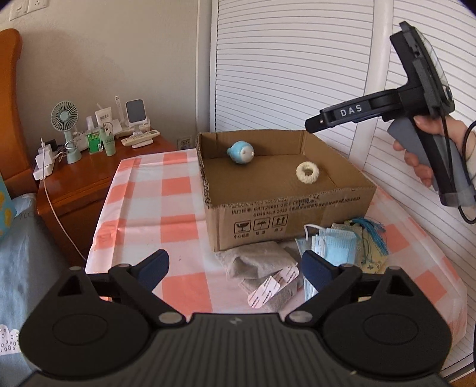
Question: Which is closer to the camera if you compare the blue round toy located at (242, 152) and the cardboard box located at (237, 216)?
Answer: The cardboard box.

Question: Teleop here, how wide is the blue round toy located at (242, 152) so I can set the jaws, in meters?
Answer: 0.046 m.

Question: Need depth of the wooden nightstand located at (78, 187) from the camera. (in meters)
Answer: 0.489 m.

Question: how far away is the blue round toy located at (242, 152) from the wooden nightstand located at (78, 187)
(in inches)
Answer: 17.4 in.

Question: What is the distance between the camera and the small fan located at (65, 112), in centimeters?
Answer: 51.6 cm.

